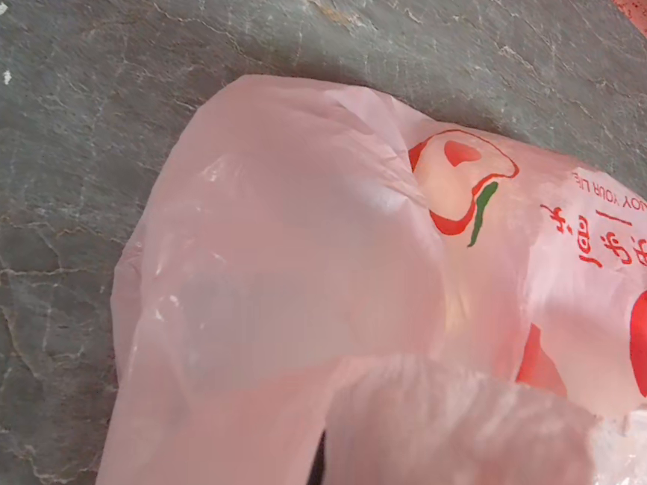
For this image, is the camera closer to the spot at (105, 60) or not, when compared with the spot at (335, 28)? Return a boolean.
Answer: True
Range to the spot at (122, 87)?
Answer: I'd estimate 9.0 in.
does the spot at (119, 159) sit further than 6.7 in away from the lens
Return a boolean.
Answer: True
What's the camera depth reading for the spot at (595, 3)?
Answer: Close to 17.8 in.
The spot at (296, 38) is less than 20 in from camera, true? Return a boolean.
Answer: True
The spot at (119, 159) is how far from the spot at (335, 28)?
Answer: 5.8 in
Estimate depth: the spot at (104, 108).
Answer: Roughly 8.8 in.
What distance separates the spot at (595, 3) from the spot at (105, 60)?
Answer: Roughly 17.7 in.
